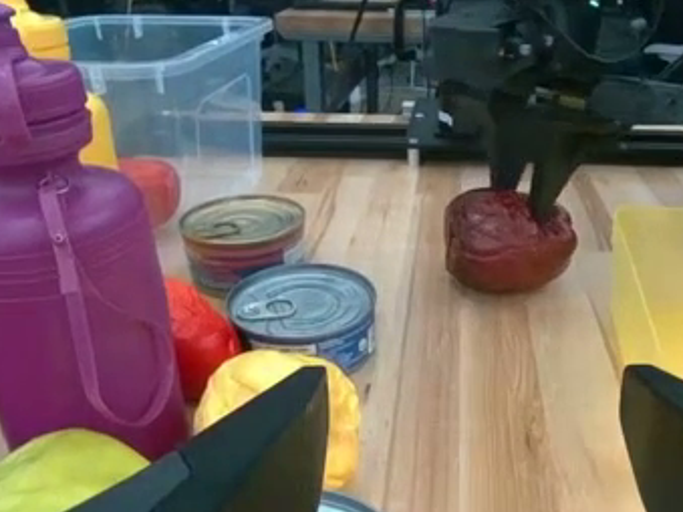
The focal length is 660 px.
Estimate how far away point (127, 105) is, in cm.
41.4
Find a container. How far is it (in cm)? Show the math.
Location: (299, 309)
Edge pixels: (231, 291), (374, 326)
Size in pixels = sqrt((374 - 231)**2 + (326 - 291)**2) = 147 px
Real size ~ 8.8 cm
Distance from the camera = focal length * real size / size in pixels = 660 * 8.8 / 147 = 39.5 cm
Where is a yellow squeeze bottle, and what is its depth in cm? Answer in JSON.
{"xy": [41, 29], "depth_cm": 33.9}
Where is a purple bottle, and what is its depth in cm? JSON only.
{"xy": [41, 234], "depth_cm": 21.4}
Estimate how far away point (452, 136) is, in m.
0.700
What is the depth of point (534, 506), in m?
0.283
